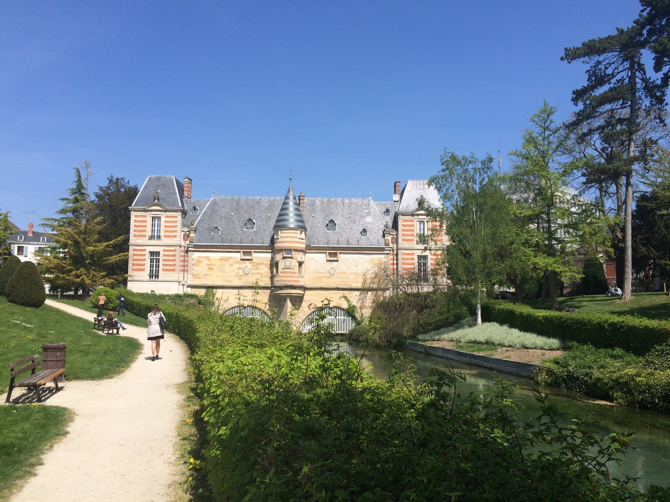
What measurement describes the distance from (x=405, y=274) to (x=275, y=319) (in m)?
19.6

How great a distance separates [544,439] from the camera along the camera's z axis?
123 inches

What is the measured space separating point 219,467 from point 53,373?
701 centimetres

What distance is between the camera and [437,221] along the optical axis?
30.8m

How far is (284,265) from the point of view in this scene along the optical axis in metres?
33.1

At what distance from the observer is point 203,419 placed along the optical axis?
25.3 ft

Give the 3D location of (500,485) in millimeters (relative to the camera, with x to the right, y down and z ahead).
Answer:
(906, 1284, 2684)

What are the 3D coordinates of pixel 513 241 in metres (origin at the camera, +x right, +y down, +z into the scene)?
(8.90, -0.50, 24.44)

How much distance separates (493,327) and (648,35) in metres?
16.1

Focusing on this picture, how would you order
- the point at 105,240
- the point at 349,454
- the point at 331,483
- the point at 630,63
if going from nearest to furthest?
1. the point at 331,483
2. the point at 349,454
3. the point at 630,63
4. the point at 105,240

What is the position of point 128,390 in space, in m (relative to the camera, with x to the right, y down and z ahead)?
(-4.36, 2.95, 10.34)

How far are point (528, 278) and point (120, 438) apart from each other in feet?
90.1

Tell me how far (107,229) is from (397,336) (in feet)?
79.4

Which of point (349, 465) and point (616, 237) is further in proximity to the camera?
point (616, 237)

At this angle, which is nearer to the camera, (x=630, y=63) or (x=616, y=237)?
(x=630, y=63)

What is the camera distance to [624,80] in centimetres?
2517

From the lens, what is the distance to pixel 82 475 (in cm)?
594

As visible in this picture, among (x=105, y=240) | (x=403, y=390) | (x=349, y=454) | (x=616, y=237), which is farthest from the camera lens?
(x=105, y=240)

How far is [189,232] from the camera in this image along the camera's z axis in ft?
112

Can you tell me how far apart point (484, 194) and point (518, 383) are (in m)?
13.5

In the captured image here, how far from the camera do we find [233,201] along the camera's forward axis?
36406 millimetres

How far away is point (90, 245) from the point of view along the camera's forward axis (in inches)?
1213

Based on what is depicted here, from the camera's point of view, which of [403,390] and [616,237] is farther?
[616,237]
